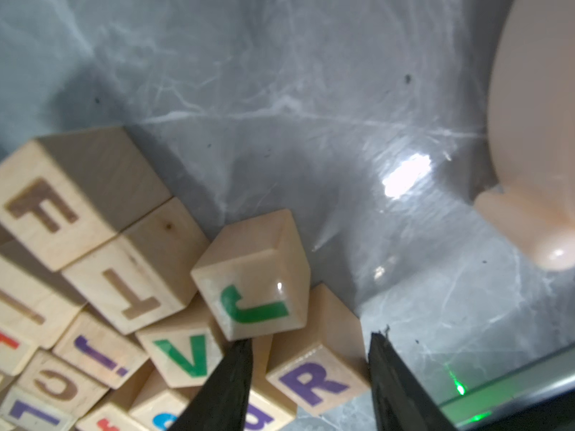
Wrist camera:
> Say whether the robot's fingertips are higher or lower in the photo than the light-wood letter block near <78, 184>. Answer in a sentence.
The robot's fingertips are lower in the photo.
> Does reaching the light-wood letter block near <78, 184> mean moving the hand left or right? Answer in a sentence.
Aligning the TCP with the light-wood letter block near <78, 184> requires a shift to the left.
